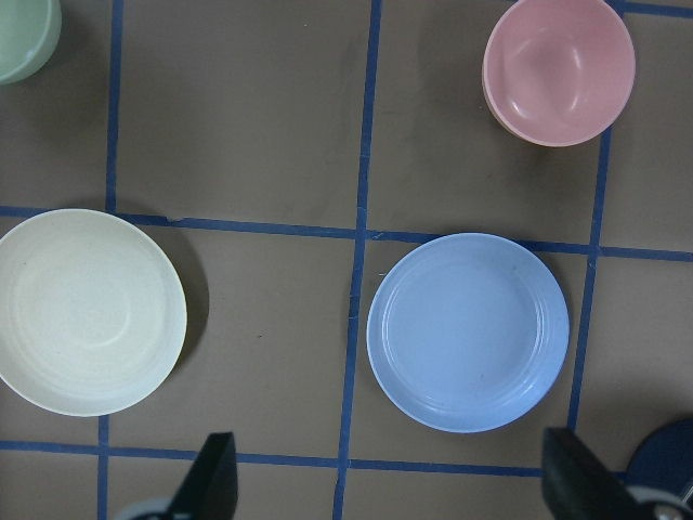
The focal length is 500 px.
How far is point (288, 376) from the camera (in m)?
0.517
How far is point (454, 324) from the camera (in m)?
0.514
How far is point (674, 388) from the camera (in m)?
0.532
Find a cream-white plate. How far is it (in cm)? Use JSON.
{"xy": [88, 313], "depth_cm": 49.5}
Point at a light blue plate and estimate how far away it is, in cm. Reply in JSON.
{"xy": [468, 332], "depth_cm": 51.5}
